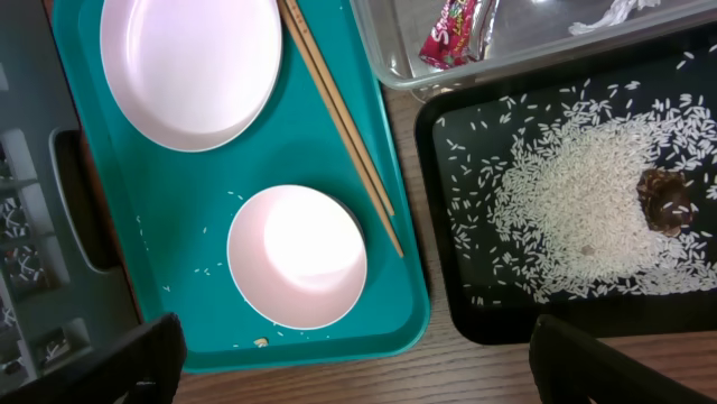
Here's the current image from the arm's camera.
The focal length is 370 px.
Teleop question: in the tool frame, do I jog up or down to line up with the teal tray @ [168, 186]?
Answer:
For pointing at the teal tray @ [168, 186], the required vertical shift in the gripper's own frame is down.
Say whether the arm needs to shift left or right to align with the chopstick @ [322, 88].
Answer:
That's left.
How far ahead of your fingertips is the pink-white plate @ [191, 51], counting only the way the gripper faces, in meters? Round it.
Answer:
About 0.29 meters along the axis.
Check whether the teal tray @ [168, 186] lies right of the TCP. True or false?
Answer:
false
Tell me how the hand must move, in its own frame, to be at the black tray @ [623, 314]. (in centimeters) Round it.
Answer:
You'd move 20 centimeters right, 12 centimeters down and 14 centimeters forward.
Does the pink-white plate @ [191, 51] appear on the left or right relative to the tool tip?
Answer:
Pretty sure it's left.
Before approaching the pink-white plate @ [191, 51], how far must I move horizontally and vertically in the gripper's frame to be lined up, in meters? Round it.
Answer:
You'd move 0.15 meters left and 0.06 meters up.
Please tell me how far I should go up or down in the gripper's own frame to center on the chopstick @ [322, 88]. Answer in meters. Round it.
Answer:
The up/down move of the end effector in its own frame that lines it up with the chopstick @ [322, 88] is 0.03 meters up.
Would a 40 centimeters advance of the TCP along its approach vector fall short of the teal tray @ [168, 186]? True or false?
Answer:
false
